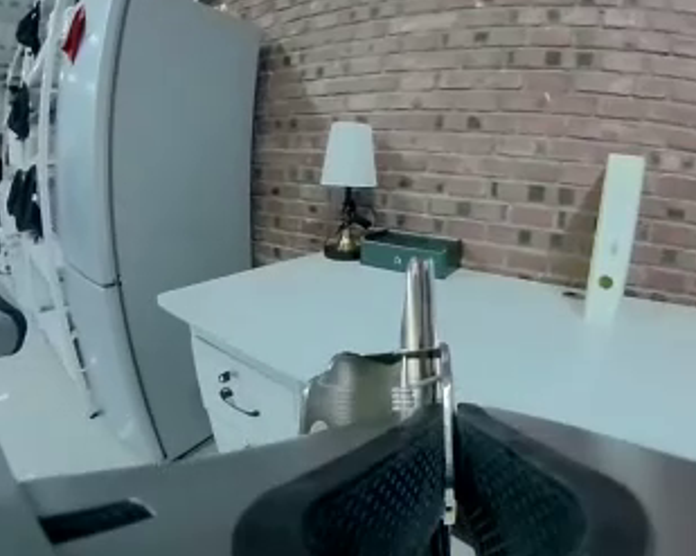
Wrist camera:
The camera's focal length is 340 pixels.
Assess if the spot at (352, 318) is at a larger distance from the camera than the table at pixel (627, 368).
yes

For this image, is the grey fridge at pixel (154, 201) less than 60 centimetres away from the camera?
no

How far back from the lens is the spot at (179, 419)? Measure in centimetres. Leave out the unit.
118.4

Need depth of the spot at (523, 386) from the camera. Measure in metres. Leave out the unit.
0.395

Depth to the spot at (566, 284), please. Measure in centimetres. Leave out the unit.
74.9

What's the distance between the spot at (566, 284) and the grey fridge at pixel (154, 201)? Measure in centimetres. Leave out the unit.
118.0

